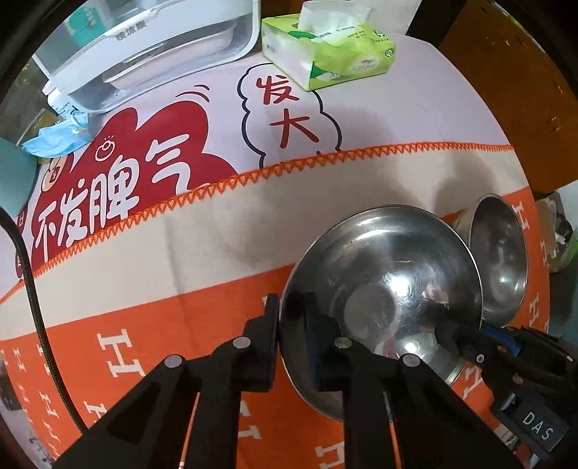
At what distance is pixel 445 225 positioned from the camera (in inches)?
4.07

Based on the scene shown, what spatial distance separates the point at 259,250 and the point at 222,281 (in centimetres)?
3.6

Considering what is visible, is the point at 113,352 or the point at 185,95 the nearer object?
the point at 113,352

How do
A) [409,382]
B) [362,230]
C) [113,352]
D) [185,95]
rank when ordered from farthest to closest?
[185,95] → [113,352] → [362,230] → [409,382]

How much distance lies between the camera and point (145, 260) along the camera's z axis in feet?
0.52

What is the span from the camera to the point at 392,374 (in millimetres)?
62

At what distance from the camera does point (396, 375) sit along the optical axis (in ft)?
0.20

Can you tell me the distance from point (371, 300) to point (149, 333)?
17.3 centimetres

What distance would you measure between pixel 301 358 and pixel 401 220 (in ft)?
0.30

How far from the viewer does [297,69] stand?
0.17 m

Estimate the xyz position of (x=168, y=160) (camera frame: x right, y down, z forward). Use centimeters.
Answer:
(-10.9, -7.7, 17.4)

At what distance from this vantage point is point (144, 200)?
0.17 metres

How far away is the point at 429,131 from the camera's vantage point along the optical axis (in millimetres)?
194

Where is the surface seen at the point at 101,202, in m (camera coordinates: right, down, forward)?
(-0.189, -0.043, 0.164)

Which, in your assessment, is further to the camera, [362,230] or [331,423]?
[331,423]

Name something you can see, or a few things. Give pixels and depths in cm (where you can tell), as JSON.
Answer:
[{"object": "blue face mask", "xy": [57, 135]}, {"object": "pink printed cloth", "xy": [224, 119], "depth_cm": 18.3}, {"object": "tilted bowl", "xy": [383, 288], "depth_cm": 13.2}, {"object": "orange blanket", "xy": [126, 324], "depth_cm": 14.7}]

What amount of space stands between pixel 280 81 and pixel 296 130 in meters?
0.08

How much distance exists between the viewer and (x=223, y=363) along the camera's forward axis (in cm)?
6.6
